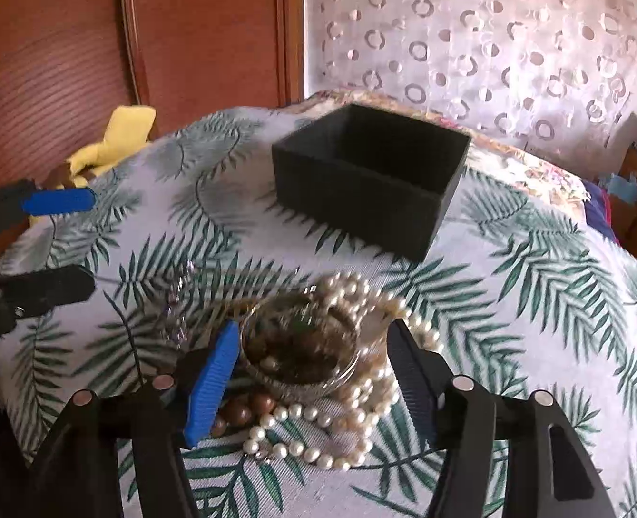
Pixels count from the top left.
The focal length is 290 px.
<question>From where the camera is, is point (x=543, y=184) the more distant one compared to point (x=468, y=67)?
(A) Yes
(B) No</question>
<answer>(B) No</answer>
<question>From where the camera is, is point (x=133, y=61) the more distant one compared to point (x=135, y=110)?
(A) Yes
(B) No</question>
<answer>(A) Yes</answer>
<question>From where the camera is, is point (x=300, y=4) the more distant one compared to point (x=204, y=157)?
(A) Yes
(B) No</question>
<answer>(A) Yes</answer>
